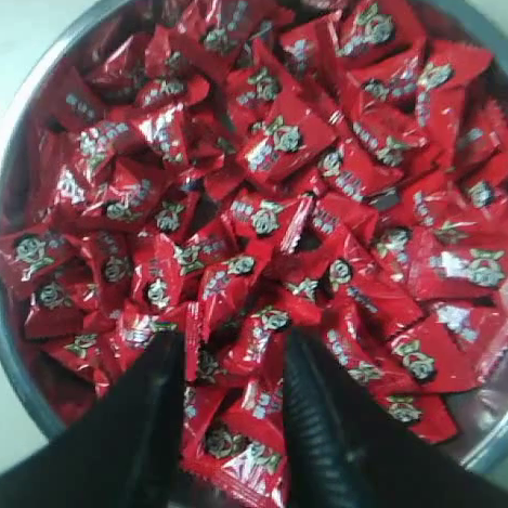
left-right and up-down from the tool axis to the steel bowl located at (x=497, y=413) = 9 centimeters to the right, then 5 centimeters down.
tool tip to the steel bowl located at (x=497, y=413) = 11 centimeters.
